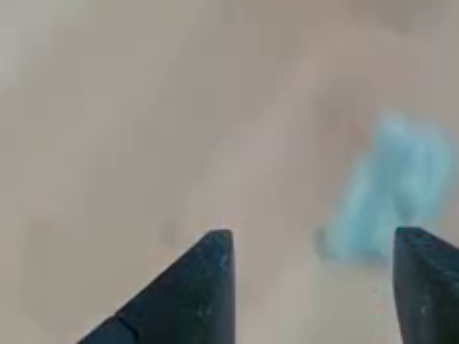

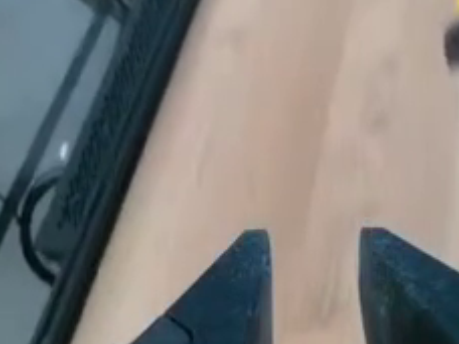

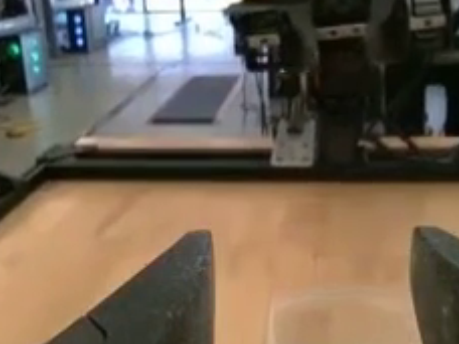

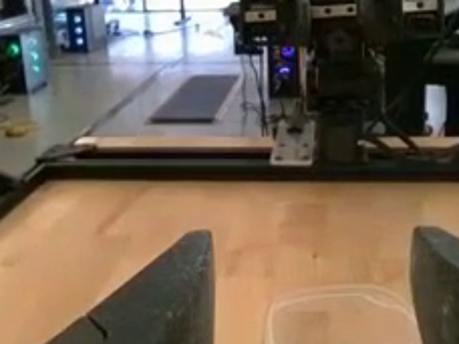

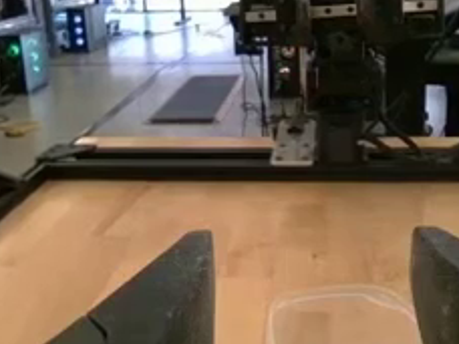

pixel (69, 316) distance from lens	0.523 m
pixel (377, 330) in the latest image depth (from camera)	0.479 m
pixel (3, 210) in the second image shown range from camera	2.001 m
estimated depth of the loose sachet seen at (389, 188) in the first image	0.233 m
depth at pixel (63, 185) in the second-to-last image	0.802 m
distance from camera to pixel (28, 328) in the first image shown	0.247 m
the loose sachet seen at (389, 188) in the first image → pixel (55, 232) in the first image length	0.128 m
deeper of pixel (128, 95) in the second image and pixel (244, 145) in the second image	pixel (128, 95) in the second image
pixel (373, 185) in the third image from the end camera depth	0.748 m
